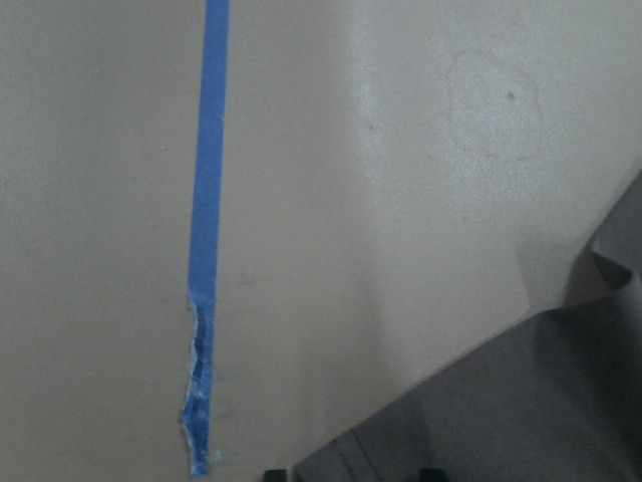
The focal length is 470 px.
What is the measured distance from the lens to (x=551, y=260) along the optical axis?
17.7 cm

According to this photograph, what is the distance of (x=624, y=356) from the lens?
0.528 feet

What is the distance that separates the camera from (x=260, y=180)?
0.18 m

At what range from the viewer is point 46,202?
170 millimetres

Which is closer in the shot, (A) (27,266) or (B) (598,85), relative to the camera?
(A) (27,266)

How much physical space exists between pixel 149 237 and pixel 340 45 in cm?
10.9

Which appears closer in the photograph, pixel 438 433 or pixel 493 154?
pixel 438 433

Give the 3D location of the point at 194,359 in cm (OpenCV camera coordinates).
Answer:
(-4.4, 4.0, 16.0)

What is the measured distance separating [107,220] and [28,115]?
5.4 centimetres

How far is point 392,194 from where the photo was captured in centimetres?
17.9

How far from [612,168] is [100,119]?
0.20 metres

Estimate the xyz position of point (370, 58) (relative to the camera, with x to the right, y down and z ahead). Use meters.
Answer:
(0.020, -0.076, 0.193)

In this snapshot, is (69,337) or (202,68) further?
(202,68)

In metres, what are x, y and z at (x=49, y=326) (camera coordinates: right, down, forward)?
(-0.093, 0.029, 0.160)

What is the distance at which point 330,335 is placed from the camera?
6.51 inches

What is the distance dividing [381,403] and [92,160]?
0.14m

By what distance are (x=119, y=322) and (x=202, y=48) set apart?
4.43 inches

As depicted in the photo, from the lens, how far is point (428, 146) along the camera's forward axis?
185 mm

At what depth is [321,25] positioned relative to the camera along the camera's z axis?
196mm

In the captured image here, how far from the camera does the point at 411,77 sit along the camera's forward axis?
0.19 m

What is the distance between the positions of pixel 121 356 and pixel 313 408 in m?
0.07
